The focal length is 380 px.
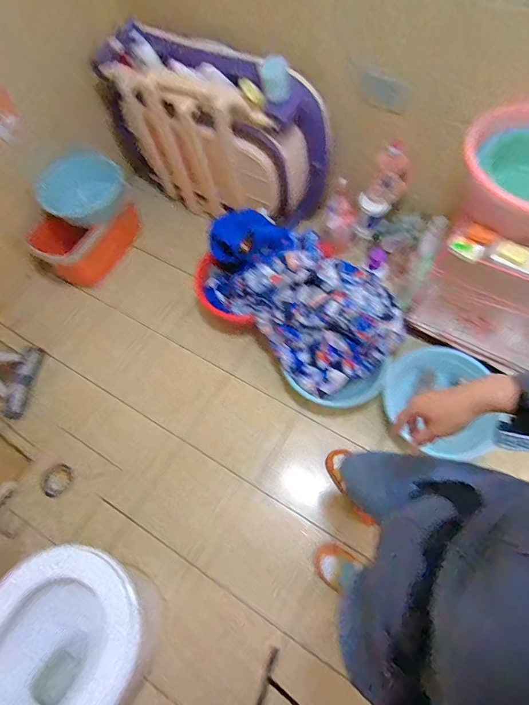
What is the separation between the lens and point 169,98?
1.310 meters

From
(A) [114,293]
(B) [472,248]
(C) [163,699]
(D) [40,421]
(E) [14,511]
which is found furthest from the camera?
(A) [114,293]

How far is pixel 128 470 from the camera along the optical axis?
1.440 meters

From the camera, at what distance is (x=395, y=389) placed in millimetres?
1384

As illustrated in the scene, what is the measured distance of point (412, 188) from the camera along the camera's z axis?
144.9 centimetres

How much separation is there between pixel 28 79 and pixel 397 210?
6.647 ft

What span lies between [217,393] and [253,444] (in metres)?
0.242

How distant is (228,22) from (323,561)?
1.995 meters

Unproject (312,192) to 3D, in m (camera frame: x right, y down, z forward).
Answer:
(0.193, -0.645, 1.552)

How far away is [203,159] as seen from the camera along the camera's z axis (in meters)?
1.537

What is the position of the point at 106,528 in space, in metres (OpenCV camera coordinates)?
(-0.550, 0.611, 1.336)

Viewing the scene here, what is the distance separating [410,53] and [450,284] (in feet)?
2.510

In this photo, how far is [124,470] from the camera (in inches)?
56.66

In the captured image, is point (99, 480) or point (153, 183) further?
point (153, 183)

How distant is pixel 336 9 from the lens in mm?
1218

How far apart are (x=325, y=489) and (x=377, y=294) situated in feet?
2.317

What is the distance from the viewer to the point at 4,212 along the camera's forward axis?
157.5cm

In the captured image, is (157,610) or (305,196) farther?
(305,196)

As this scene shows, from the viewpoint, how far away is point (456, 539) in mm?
374

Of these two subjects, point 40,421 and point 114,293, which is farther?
point 114,293

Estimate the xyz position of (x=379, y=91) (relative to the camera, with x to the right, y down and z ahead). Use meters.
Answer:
(0.372, -0.847, 1.248)

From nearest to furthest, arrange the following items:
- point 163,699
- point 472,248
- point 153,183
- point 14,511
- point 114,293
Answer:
1. point 472,248
2. point 163,699
3. point 14,511
4. point 114,293
5. point 153,183

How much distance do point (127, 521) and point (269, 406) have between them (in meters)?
0.643
